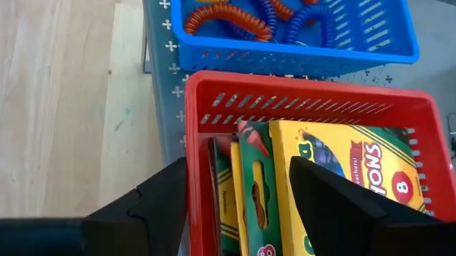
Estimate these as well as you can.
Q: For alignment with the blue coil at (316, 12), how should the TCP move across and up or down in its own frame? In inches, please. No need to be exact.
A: 3 inches right / 3 inches up.
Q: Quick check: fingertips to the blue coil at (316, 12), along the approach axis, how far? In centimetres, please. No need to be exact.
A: Roughly 11 centimetres.
